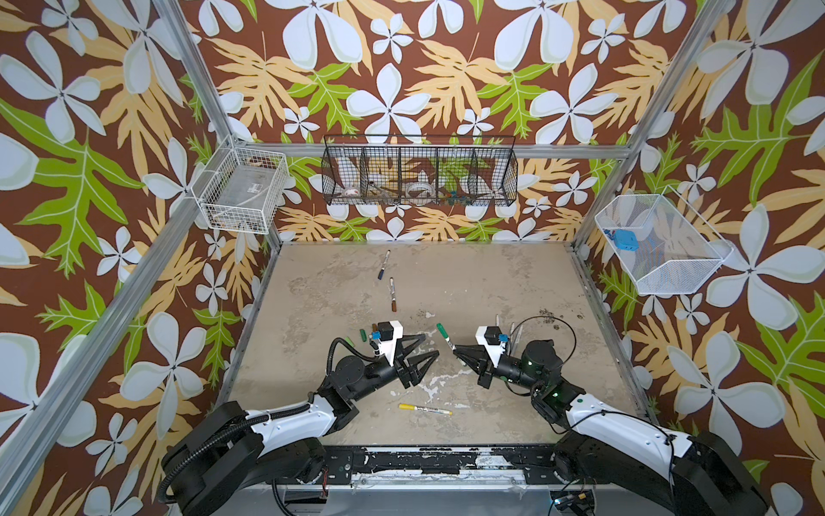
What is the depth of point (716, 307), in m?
0.683
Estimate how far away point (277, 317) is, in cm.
102.3
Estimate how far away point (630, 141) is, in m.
0.932
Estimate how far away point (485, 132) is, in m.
0.924
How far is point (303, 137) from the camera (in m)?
0.928
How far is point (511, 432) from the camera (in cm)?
80.9
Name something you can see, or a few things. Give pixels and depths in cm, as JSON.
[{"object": "blue object in basket", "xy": [624, 240], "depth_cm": 86.9}, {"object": "white wire basket", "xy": [240, 188], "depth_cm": 87.2}, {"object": "black base rail", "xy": [382, 465], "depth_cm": 76.3}, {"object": "black wire basket", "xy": [364, 169], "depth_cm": 97.6}, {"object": "white mesh basket", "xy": [667, 247], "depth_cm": 82.1}]
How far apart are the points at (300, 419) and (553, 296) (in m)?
0.879
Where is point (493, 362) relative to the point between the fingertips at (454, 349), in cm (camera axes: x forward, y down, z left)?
-7.8, 0.8, -7.4
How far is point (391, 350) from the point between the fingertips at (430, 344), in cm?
11.0
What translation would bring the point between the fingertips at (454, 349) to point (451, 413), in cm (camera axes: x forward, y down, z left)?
7.6, 18.7, -0.2
